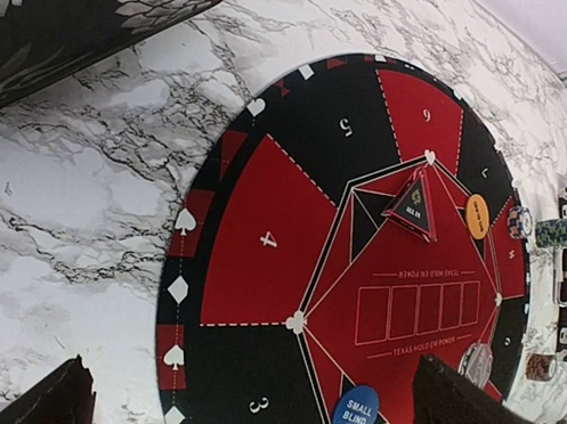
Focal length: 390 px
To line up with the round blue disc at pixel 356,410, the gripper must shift right.
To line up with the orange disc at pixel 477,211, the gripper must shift right.
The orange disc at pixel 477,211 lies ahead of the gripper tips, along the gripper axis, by 26.1 cm.
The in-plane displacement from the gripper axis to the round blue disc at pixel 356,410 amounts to 8.5 cm to the right and 18.6 cm down.
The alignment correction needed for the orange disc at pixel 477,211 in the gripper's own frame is 24.8 cm to the right and 9.3 cm down.
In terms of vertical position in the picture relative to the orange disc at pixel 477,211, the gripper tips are further down.
